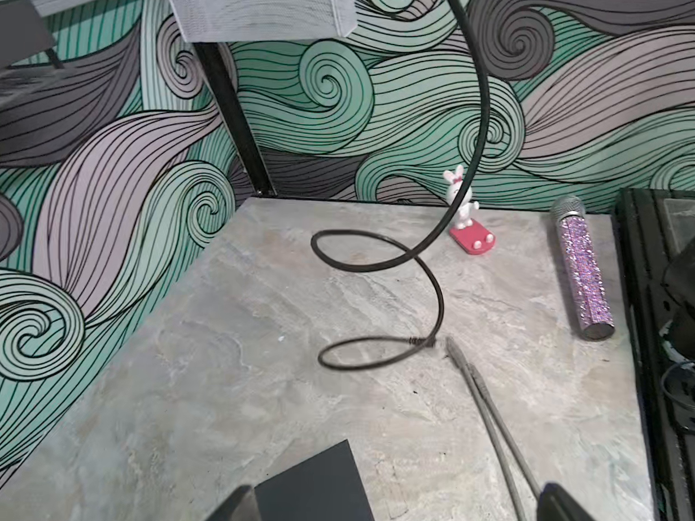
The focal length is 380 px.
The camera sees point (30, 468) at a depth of 51.0 centimetres.
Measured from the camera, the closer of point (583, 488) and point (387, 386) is point (583, 488).
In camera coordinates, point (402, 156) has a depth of 74.4 centimetres.
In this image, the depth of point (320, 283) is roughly 62.5 centimetres.
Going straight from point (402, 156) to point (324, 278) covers 28.5 centimetres.
